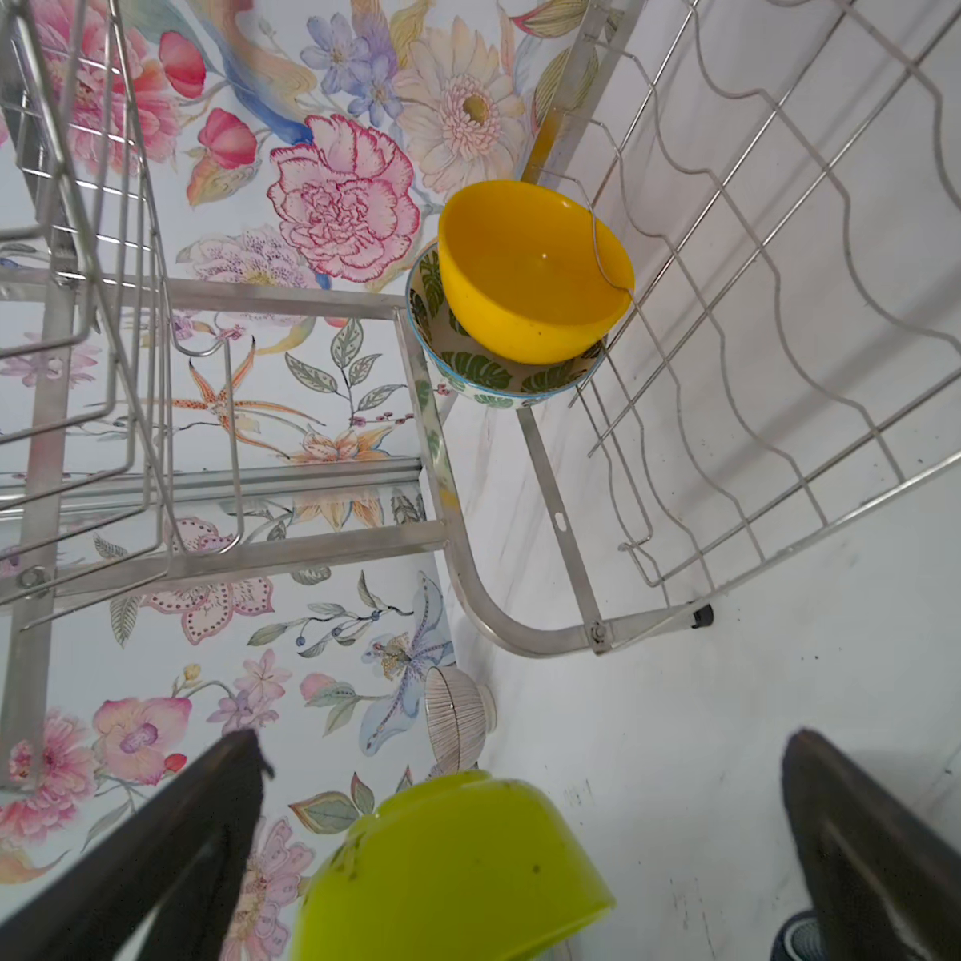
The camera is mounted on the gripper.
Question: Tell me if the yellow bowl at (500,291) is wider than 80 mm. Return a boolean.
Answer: True

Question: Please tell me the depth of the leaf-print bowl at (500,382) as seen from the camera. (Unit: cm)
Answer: 28.4 cm.

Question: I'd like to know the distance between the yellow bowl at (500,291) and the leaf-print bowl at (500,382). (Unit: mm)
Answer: 43 mm.

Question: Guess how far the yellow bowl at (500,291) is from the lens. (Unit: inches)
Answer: 10.8 in.

